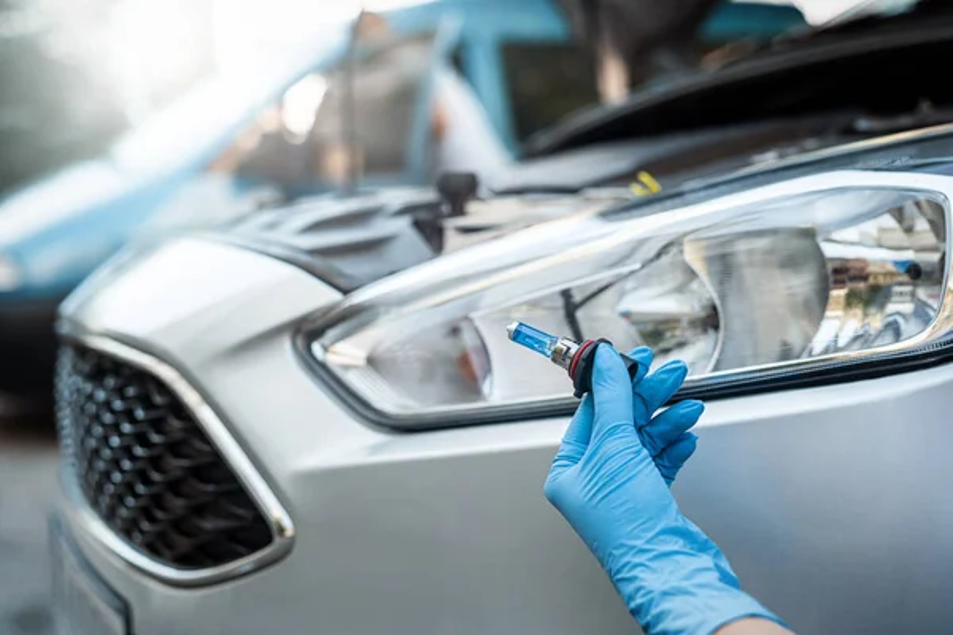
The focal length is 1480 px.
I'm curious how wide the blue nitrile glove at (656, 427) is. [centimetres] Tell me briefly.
For the blue nitrile glove at (656, 427), the width is 9.4cm.
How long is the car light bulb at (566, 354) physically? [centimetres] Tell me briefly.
The longest measurement of the car light bulb at (566, 354) is around 9.5cm.
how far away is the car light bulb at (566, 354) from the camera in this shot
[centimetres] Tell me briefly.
From where the picture was taken, the car light bulb at (566, 354) is about 105.1cm away.
